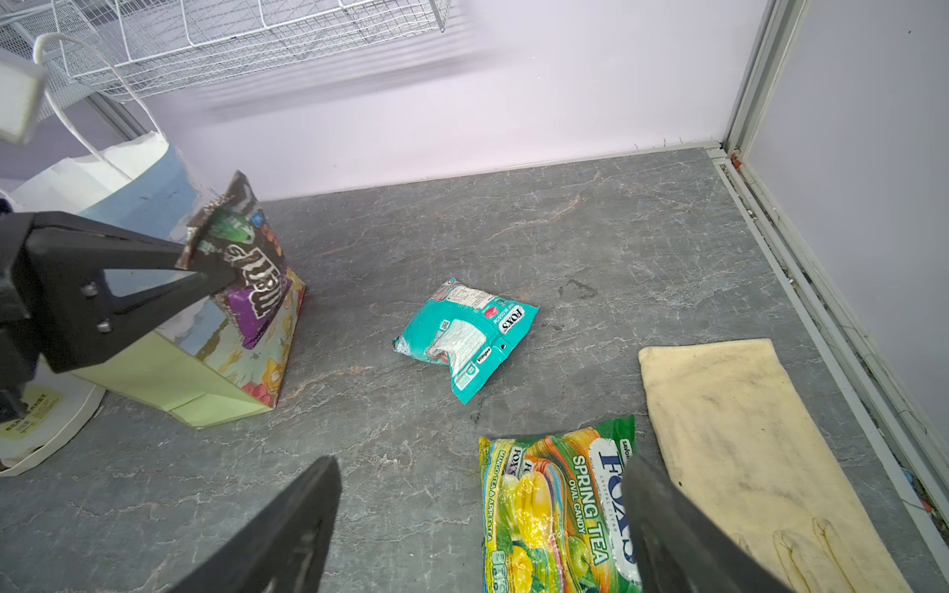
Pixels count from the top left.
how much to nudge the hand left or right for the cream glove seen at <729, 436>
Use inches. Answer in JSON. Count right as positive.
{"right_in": 9.1}

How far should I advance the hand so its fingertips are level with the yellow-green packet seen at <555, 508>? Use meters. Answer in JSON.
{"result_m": 0.106}

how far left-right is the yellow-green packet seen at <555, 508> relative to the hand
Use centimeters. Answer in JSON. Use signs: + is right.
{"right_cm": 6.5}

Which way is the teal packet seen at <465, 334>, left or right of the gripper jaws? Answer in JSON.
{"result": "left"}

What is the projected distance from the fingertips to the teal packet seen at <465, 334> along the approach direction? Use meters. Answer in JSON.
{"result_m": 0.249}

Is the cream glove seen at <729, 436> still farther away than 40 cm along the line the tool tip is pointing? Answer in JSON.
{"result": false}

